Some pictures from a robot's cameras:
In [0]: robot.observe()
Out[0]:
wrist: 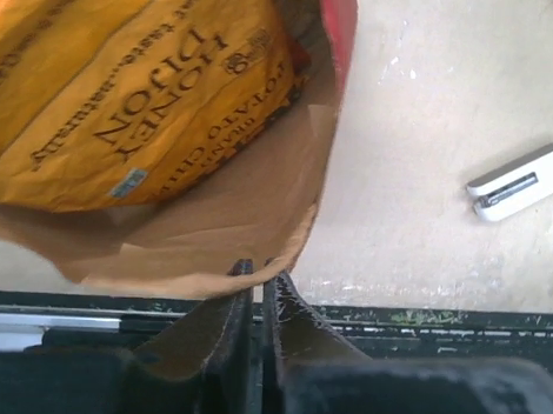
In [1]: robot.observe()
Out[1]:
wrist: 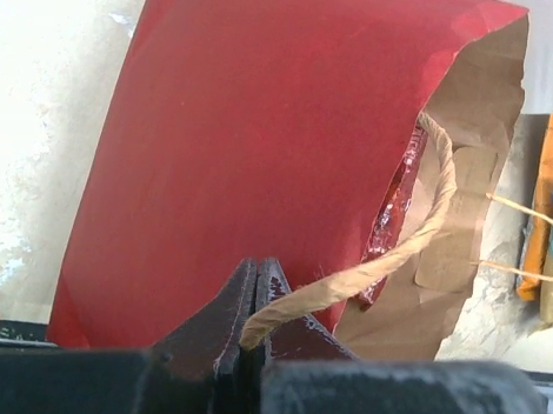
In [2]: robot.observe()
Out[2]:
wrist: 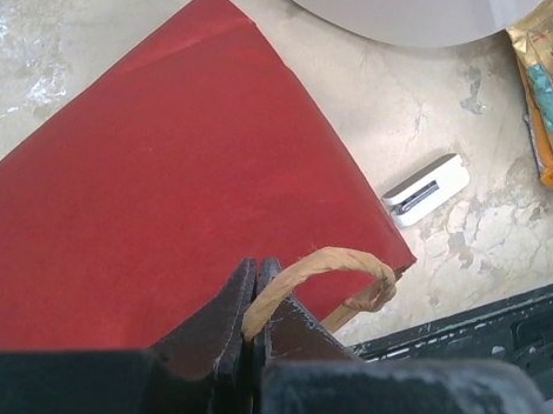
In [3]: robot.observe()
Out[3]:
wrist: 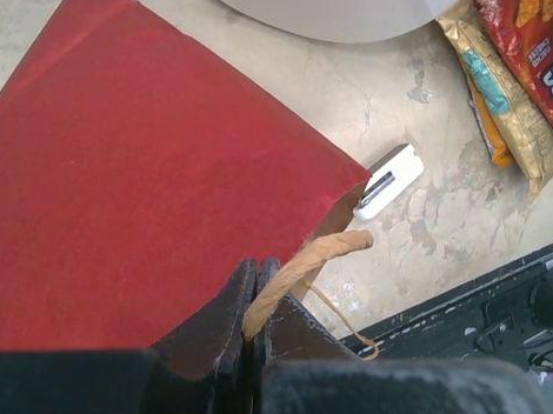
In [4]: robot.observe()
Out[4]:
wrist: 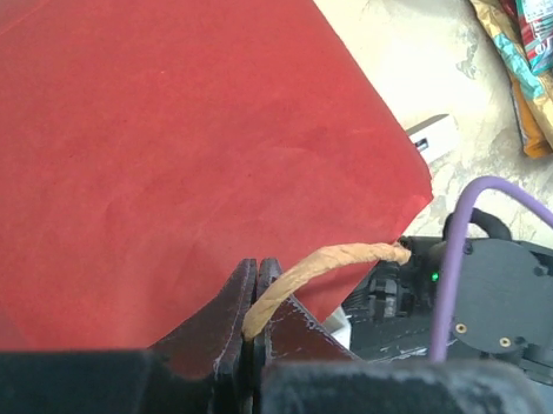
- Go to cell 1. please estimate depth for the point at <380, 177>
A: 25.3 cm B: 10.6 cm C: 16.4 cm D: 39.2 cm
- C
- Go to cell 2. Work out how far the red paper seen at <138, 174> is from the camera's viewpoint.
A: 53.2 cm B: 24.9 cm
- B
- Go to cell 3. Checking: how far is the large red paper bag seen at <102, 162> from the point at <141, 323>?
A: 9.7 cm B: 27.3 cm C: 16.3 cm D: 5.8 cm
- A
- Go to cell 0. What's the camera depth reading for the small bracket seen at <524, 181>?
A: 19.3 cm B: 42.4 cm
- B
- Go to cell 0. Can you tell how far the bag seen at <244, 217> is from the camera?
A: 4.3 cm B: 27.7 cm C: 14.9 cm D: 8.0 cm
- B
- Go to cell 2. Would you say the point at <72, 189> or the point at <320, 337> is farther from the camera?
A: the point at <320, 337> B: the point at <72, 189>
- B
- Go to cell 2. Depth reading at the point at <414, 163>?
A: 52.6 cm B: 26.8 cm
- A
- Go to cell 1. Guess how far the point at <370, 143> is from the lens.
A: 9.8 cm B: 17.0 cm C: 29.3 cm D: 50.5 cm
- B
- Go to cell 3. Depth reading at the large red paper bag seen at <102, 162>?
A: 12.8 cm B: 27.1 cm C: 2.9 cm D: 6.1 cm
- B
